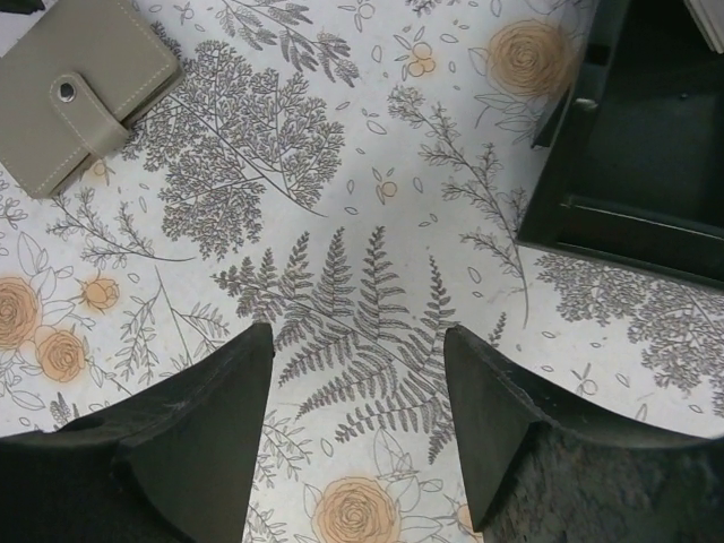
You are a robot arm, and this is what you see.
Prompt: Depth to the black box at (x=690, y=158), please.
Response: 22.5 centimetres

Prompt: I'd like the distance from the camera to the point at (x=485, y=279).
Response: 23.2 centimetres

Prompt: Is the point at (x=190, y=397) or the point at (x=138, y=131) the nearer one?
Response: the point at (x=190, y=397)

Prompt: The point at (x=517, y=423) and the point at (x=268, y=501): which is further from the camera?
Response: the point at (x=268, y=501)

